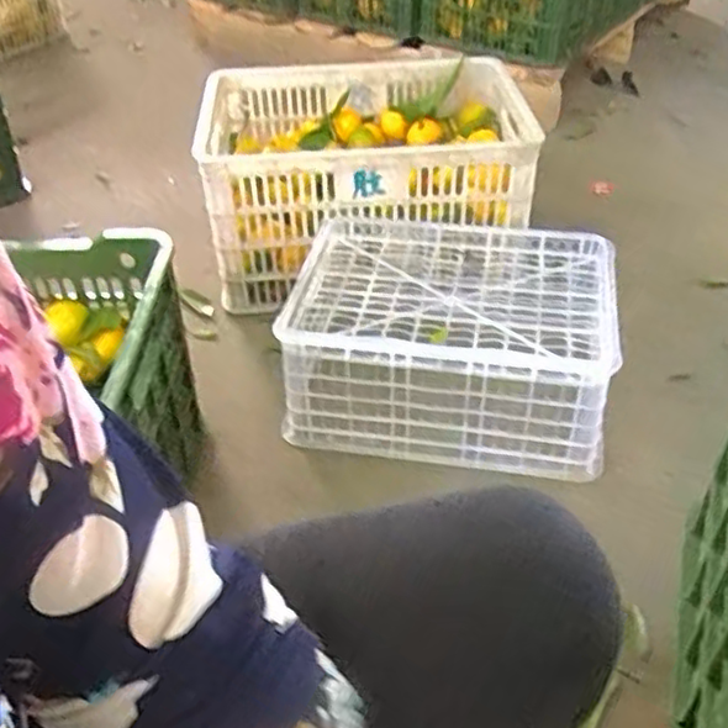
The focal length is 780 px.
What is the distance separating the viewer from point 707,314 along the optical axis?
1.296 meters

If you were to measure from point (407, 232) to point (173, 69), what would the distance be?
1387 mm

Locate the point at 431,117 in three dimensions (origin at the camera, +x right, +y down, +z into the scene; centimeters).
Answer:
(11.7, -43.0, 136.2)

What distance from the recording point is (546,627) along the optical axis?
14.20 inches

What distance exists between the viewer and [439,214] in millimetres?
1186

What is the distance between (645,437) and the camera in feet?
3.560

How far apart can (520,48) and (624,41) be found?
0.607 meters

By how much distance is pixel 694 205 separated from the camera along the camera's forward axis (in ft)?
5.060

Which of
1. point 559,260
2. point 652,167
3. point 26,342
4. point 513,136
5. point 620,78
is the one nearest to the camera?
point 26,342

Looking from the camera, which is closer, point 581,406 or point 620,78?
point 581,406

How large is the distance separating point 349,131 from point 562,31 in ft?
2.105

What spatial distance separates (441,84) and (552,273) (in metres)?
0.471

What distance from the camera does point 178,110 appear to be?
7.339 feet

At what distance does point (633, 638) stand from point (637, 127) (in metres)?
1.325

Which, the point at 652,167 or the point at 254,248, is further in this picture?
the point at 652,167

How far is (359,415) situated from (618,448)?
14.28 inches

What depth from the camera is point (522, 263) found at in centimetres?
109.7

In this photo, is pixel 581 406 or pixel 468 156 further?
pixel 468 156

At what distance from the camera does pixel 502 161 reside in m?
1.108

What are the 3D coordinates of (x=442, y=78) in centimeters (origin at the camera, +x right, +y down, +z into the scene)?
(13.5, -49.1, 134.3)

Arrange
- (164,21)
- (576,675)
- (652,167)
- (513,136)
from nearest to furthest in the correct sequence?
(576,675), (513,136), (652,167), (164,21)

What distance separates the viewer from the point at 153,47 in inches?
87.66

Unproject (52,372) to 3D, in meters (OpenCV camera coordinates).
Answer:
(-0.100, 0.003, 0.252)
